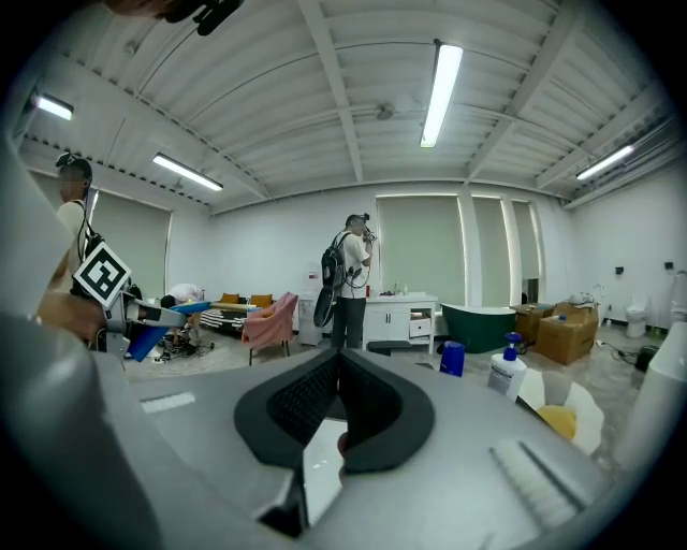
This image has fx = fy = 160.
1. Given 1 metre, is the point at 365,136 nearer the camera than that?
Nope
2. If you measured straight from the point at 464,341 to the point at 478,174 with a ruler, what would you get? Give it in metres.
Around 2.604 metres.
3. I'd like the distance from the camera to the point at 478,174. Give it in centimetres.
The camera is 197.1 centimetres from the point at 478,174.
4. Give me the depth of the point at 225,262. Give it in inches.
124.9 inches, roughly.
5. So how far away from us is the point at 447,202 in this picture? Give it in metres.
Maybe 2.429 metres.
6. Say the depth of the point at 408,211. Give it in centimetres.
I'd say 255.4 centimetres.
